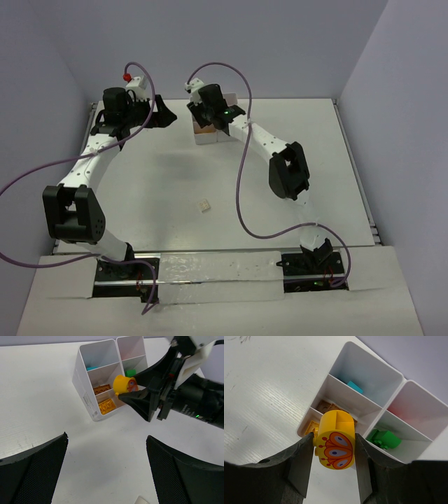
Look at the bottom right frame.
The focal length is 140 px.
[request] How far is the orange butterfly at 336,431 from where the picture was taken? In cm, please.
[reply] 12.1 cm
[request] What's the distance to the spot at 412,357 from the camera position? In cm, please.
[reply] 28.7 cm
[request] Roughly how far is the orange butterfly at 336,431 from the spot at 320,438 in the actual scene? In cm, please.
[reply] 1.7 cm
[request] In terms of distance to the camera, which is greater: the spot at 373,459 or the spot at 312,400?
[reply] The spot at 312,400
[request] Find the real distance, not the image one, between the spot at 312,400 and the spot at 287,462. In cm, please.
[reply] 13.5 cm
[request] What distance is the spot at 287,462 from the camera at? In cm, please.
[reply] 7.5 cm
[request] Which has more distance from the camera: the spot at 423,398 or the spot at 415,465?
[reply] The spot at 423,398
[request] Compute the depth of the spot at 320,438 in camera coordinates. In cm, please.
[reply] 12.7 cm
